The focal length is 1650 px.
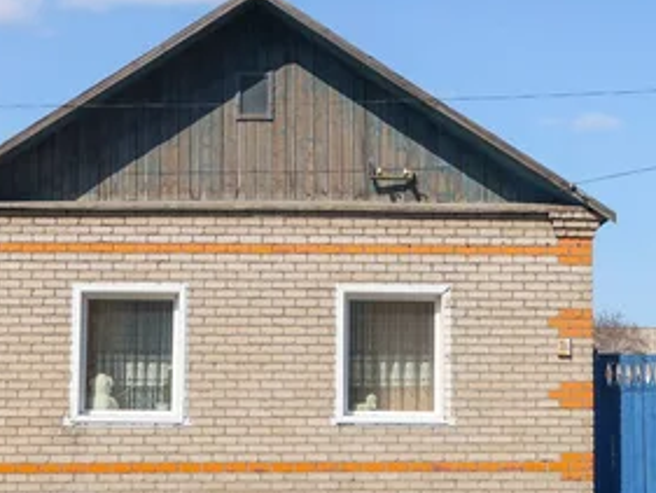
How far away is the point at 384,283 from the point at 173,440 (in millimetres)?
2502

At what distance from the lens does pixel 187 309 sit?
15.7 meters

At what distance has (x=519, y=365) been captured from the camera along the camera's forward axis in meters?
16.0

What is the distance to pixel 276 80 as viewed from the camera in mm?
15970

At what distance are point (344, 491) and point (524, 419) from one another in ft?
6.13

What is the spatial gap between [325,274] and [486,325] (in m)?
1.63

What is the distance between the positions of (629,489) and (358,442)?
2.82 metres

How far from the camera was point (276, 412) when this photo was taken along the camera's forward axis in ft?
51.7

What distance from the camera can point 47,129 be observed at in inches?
613

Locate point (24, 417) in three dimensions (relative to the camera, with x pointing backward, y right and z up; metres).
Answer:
(-15.48, -2.86, -1.60)

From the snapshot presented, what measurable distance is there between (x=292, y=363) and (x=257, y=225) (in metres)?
1.36

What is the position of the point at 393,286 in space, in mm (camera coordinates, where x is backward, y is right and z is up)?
(-15951, 628, -381)

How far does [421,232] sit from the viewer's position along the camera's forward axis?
16.0 meters

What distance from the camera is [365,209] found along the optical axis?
626 inches

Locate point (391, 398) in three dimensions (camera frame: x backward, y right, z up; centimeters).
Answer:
(-1614, 61, -147)

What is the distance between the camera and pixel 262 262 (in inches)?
623

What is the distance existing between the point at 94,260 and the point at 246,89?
7.25ft

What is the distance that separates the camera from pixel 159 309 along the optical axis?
1595 centimetres
